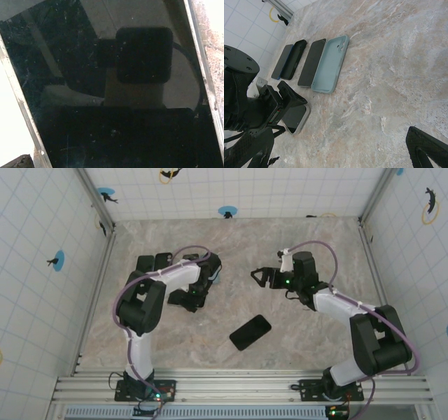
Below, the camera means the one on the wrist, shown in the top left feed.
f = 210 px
For the fingers to line up with the dark phone @ [116, 97], the hand should shift 7 mm to the left.
In the tool frame, the up-or-down offset from the tool line to the dark phone @ [116, 97] is 34 mm up.
The depth of the dark phone @ [116, 97] is 82 mm.
